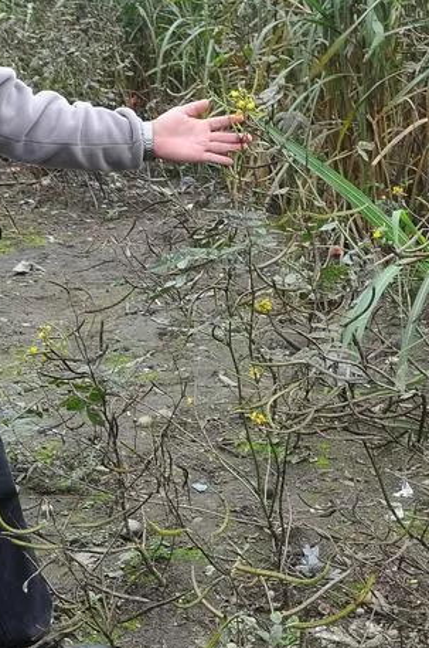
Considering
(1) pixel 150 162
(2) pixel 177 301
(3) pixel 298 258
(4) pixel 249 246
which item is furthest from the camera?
(1) pixel 150 162

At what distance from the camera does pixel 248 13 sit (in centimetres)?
425

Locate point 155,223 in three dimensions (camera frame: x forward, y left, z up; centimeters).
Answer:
(530, 27, 46)

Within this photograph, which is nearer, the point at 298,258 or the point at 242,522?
the point at 242,522

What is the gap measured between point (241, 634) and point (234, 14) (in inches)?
105

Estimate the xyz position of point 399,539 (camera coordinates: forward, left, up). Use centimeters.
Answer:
(231, -38, -44)

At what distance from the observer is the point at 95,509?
9.70 feet

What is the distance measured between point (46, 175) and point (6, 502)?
388cm

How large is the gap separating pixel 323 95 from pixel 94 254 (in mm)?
1551

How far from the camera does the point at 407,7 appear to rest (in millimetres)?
3648

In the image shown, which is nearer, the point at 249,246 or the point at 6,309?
the point at 249,246

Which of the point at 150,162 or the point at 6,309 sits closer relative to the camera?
the point at 6,309

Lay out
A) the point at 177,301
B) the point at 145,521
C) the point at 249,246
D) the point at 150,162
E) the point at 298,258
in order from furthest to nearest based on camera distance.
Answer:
the point at 150,162
the point at 177,301
the point at 298,258
the point at 249,246
the point at 145,521

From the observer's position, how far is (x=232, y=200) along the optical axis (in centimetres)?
399

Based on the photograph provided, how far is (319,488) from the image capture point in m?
2.93

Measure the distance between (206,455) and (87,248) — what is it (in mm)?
2181

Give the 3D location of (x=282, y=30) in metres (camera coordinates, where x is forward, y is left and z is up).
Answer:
(4.05, -0.24, 1.01)

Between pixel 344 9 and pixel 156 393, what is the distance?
1340 millimetres

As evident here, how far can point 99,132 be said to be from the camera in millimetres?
2422

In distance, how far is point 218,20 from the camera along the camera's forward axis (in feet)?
15.7

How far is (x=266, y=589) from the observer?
86.1 inches

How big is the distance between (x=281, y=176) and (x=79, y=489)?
1.29 metres

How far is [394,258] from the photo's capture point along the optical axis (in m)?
2.63
